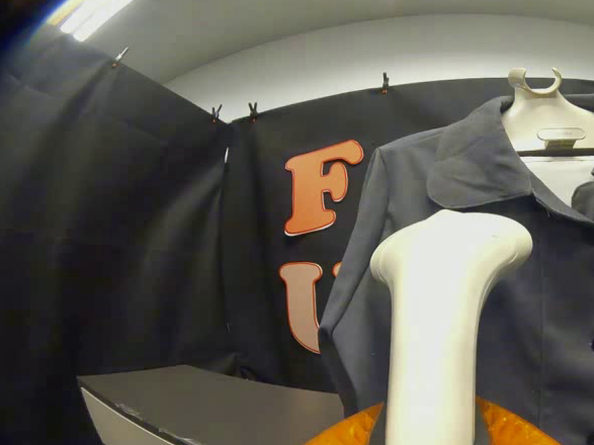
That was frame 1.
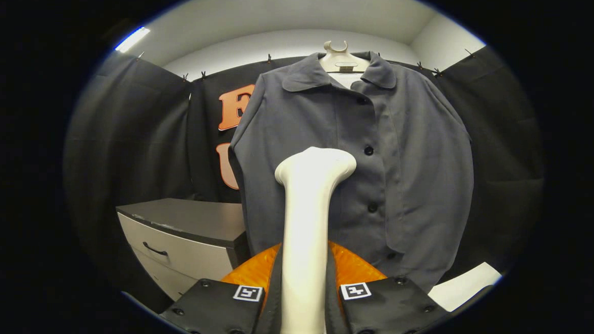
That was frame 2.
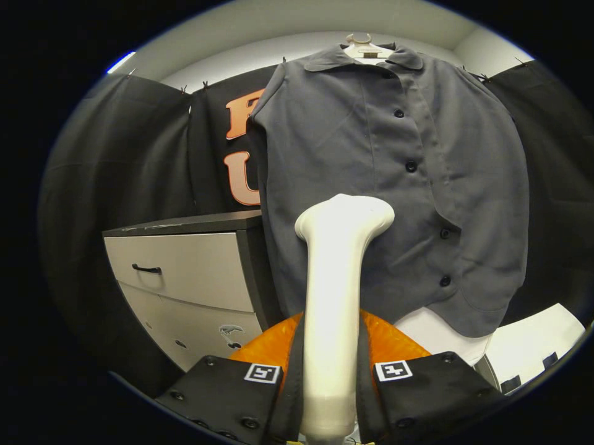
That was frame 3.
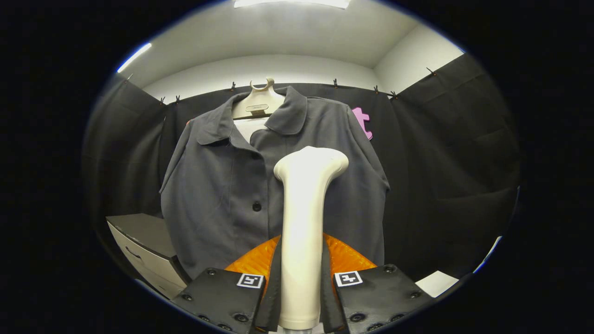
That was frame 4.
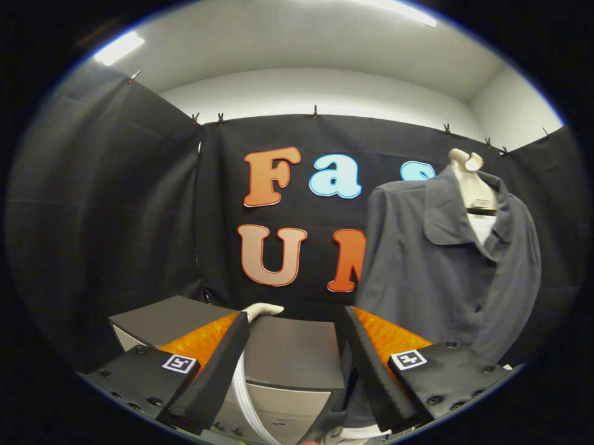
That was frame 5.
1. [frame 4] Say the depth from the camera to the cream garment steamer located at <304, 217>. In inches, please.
4.7
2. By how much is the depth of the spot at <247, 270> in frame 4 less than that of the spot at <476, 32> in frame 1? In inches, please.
62.7
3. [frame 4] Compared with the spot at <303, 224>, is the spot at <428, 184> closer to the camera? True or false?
false
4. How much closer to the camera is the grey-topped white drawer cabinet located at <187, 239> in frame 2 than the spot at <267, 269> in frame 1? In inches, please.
35.1
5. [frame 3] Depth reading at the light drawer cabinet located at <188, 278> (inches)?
12.8
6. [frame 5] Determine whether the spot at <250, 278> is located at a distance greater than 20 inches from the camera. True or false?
true
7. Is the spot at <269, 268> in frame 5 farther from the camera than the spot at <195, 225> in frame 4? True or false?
true
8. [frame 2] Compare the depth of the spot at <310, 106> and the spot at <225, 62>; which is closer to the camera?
spot at <310, 106>
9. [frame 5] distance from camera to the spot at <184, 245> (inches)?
36.3
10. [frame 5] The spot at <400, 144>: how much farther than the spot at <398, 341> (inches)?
31.8
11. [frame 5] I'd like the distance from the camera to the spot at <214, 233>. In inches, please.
39.2
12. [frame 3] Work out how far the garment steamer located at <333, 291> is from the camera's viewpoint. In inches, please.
4.6
